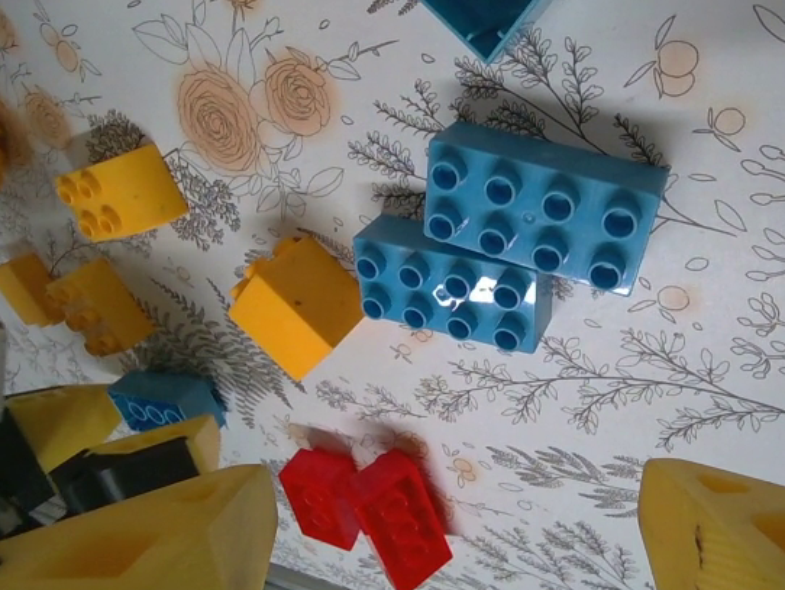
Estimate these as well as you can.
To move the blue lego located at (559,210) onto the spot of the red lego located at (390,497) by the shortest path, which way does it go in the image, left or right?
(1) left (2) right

(1) left

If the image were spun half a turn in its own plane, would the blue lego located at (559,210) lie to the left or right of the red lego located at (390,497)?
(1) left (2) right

(1) left

